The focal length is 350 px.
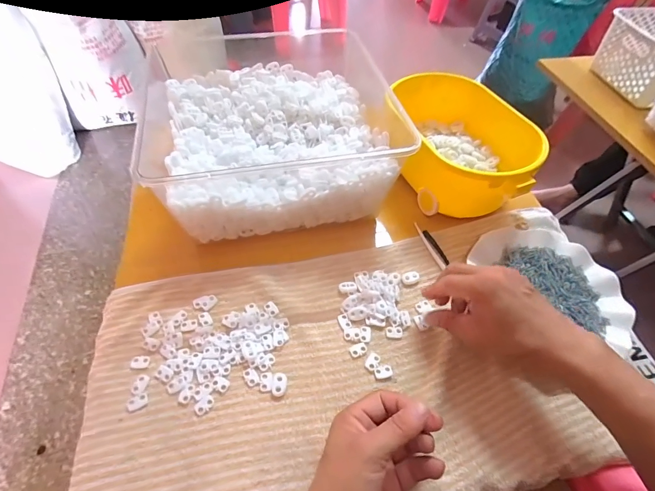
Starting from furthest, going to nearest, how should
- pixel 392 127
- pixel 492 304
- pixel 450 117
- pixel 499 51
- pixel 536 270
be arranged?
pixel 499 51, pixel 450 117, pixel 392 127, pixel 536 270, pixel 492 304

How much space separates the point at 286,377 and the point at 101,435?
17.7 cm

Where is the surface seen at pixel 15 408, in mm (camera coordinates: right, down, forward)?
(-697, 366, 782)

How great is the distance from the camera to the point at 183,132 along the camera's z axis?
482mm

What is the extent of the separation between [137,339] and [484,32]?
7.273 ft

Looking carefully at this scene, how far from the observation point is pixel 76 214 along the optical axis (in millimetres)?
1130

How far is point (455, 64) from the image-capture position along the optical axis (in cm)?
213.0

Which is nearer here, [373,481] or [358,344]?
[373,481]

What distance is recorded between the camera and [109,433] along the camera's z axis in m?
0.33

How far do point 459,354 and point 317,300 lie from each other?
0.17 meters

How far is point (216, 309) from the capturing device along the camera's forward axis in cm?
40.5

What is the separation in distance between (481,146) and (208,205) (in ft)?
1.37

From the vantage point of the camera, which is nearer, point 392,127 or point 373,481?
point 373,481

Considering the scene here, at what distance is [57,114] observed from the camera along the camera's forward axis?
1.21 m

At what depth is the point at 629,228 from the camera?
1114 millimetres

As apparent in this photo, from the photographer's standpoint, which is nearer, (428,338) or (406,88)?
(428,338)

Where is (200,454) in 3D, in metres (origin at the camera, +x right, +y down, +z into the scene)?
(-0.117, 0.193, 0.322)

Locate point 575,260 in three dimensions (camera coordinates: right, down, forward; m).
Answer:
(0.318, 0.019, 0.448)

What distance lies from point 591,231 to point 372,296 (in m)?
1.19

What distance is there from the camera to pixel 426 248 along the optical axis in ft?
1.53

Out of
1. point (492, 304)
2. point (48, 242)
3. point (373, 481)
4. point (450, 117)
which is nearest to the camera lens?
point (373, 481)

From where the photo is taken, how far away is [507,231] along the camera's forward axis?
459 mm

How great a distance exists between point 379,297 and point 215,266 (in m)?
0.23
